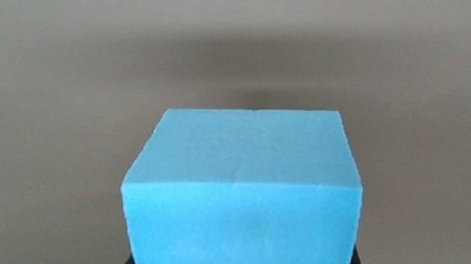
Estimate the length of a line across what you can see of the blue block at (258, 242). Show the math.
Actual size ≈ 6.2 cm
Opposite edges: (130, 242), (354, 242)
Apparent size = 354 - 130 = 224 px
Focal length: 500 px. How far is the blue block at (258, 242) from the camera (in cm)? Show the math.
Distance = focal length × actual size / apparent size = 500 × 6.2 / 224 = 13.8 cm
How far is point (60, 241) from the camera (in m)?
0.30
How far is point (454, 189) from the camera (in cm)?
31.2
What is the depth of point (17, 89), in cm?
27.8
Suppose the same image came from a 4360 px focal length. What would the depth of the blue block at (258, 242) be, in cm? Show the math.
Distance = focal length × actual size / apparent size = 4360 × 6.2 / 224 = 120.7 cm
